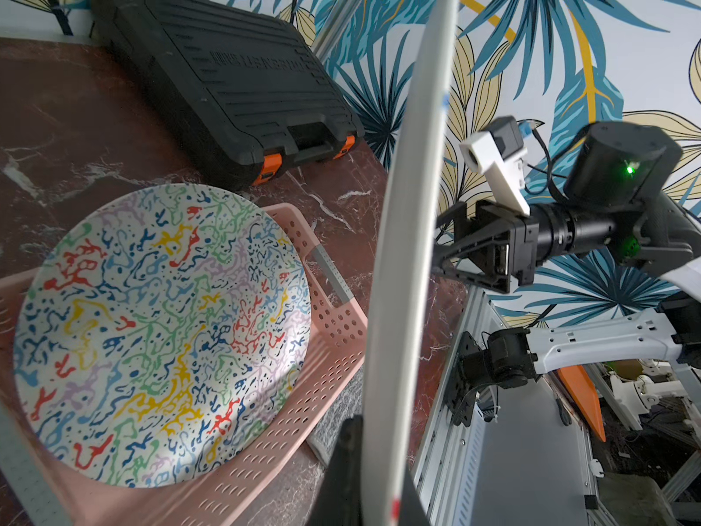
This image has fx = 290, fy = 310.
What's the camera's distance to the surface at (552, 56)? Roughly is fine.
56 cm.
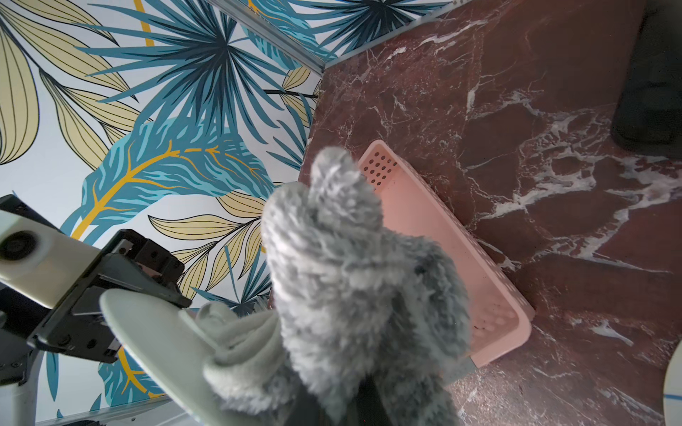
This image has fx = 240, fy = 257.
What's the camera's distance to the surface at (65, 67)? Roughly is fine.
47 cm.
